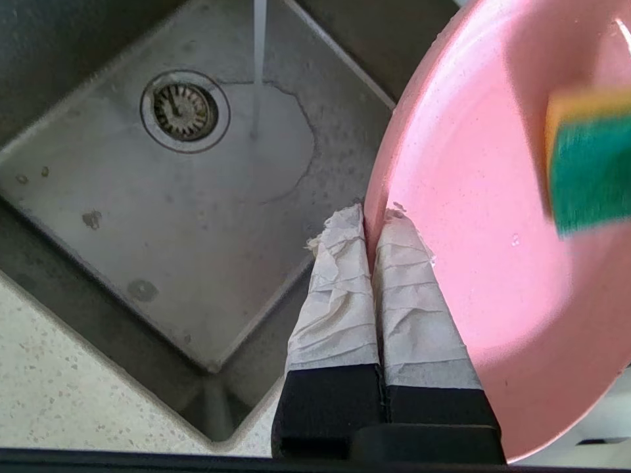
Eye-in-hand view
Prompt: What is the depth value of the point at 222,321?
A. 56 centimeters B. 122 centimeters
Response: A

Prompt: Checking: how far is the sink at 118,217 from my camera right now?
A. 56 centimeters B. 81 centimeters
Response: A

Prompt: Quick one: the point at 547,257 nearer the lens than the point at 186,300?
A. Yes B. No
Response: A

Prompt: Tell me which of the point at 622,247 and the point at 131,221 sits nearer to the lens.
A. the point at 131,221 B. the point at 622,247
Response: B

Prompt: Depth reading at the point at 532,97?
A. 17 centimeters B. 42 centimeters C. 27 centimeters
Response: A

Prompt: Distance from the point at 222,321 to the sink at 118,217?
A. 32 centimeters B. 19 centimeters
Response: B

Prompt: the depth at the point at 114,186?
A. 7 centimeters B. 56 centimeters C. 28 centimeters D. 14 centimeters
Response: B

